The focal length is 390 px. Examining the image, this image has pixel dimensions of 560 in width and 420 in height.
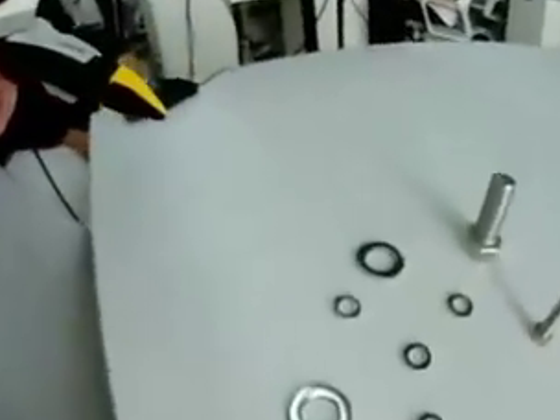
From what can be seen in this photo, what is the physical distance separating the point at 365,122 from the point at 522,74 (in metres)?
0.419

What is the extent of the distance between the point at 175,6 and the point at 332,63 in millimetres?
1789

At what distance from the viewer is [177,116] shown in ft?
1.567

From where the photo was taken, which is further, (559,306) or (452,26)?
(452,26)

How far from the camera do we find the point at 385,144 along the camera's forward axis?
0.389 meters

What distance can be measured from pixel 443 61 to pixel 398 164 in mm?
370

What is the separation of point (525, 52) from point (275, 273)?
85.6 cm

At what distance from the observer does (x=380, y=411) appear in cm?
18.6

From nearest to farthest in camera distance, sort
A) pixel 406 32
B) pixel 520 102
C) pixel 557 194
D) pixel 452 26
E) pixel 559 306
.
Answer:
pixel 559 306 < pixel 557 194 < pixel 520 102 < pixel 452 26 < pixel 406 32

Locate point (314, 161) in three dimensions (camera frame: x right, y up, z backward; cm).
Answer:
(3.2, 4.7, -37.0)

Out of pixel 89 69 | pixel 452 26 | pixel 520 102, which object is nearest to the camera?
pixel 89 69

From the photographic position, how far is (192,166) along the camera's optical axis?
381 mm

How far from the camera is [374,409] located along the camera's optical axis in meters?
0.187

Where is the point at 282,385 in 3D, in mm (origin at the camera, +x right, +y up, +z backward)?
(3, -97, -202)

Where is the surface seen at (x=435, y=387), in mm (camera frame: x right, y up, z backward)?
(91, -96, -194)

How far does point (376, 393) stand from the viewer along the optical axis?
0.195m

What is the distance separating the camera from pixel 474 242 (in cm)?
26.6

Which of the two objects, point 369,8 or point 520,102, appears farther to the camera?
point 369,8

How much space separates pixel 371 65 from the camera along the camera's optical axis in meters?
0.574

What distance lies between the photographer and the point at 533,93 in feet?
1.724

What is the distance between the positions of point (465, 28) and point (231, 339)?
2.393 m

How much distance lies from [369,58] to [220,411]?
0.579 m

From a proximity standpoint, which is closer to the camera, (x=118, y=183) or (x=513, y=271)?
(x=513, y=271)
